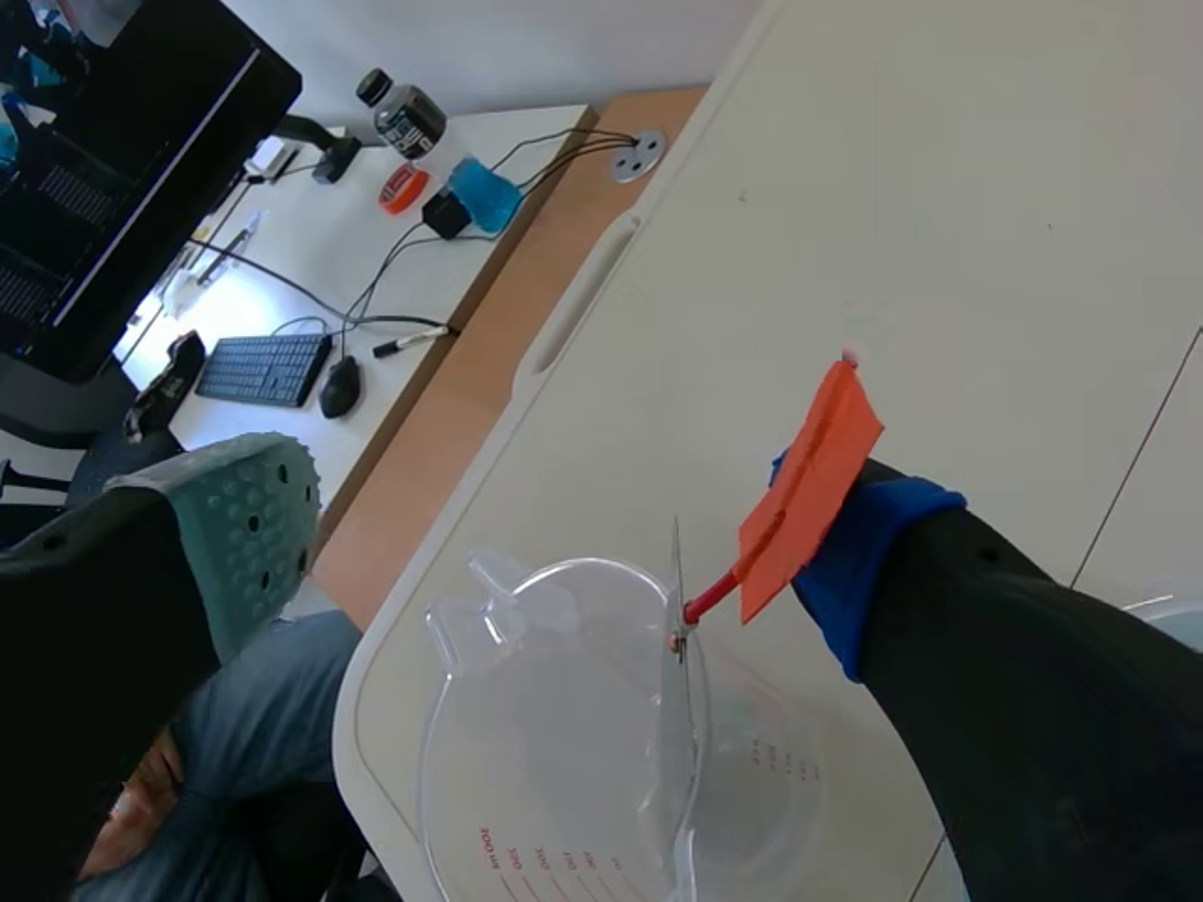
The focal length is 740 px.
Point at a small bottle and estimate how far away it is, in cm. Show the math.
Pixel: (410, 121)
Edge pixels: (366, 77), (508, 219)
Size in pixels = sqrt((508 - 366)^2 + (219 - 77)^2) = 201 px
Physical size ≈ 22.1 cm
Depth = focal length * physical size / size in pixels = 740 * 22.1 / 201 = 81.4 cm
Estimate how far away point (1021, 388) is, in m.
0.250
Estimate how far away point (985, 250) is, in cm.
28.1
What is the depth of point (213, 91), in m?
1.106
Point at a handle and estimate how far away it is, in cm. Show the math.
Pixel: (604, 258)
Edge pixels: (515, 397), (632, 213)
Size in pixels = sqrt((632 - 515)^2 + (397 - 213)^2) = 218 px
Physical size ≈ 12.8 cm
Depth = focal length * physical size / size in pixels = 740 * 12.8 / 218 = 43.4 cm
